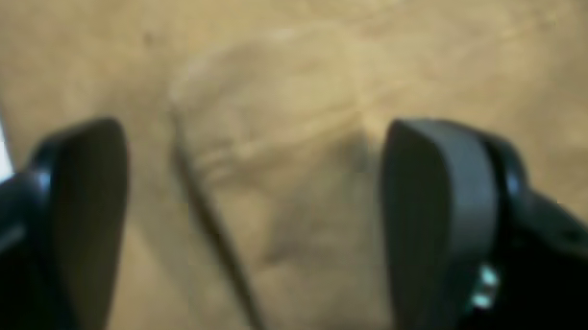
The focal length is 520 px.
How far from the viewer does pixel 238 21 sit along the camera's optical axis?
12.5cm

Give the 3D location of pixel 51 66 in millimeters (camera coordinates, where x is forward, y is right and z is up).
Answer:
(118, -56, 23)

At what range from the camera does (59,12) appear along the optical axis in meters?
0.12

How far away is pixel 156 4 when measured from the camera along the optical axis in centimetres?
12.3

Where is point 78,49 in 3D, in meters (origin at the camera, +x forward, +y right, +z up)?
(0.118, -0.050, 0.027)

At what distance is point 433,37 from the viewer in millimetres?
129

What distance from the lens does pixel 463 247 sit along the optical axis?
3.10 inches

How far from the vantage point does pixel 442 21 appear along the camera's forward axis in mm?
131

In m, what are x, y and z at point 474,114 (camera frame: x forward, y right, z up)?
(0.126, 0.042, 0.012)

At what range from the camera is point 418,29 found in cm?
12.9

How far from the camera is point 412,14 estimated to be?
0.428 ft

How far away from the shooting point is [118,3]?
0.12 meters
